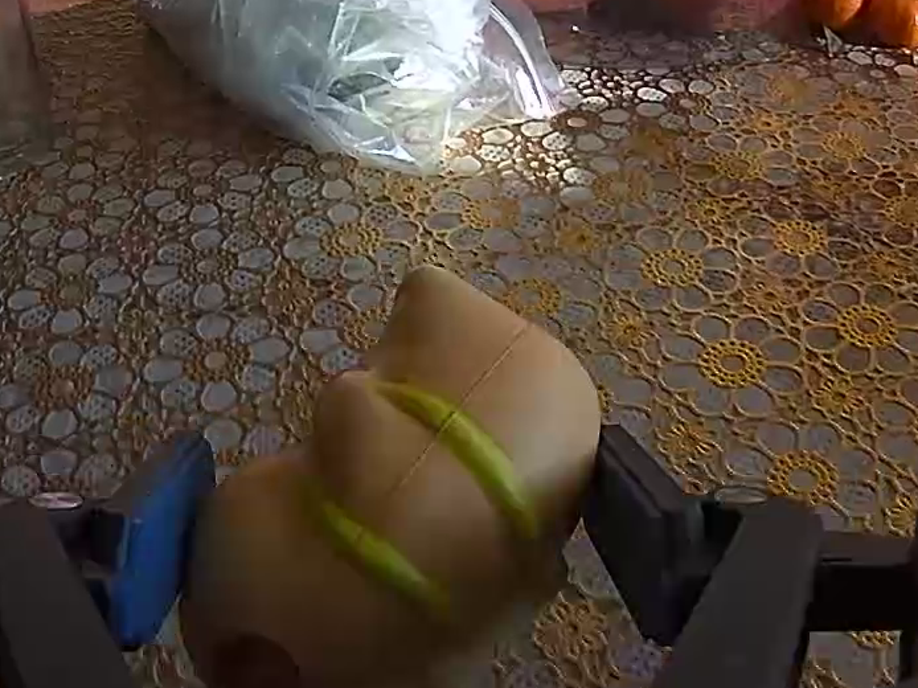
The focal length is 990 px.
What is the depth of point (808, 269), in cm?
30.6
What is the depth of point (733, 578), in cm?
8.2
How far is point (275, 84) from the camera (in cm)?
34.1
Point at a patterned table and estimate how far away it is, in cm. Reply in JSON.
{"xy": [872, 259], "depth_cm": 30.6}
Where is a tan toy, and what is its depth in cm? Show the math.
Location: (435, 498)
Endpoints: (298, 445), (500, 626)
Size in pixels = sqrt((500 - 298)**2 + (626 - 445)**2) = 271 px
True size ~ 3.6 cm
Distance from the camera = focal length * true size / size in pixels = 990 * 3.6 / 271 = 13.2 cm
